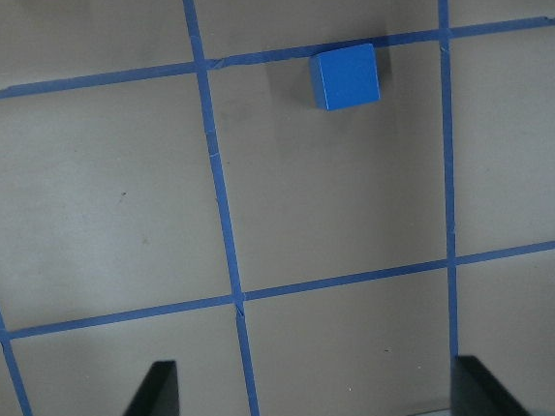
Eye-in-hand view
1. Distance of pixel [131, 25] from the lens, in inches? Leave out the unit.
16.1
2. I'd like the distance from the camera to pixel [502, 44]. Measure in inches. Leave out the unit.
17.6
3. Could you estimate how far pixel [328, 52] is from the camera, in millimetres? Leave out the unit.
389
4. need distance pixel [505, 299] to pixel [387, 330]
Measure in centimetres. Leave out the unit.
14.2
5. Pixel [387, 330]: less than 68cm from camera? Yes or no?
Yes
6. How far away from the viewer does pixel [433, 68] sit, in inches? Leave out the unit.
17.5
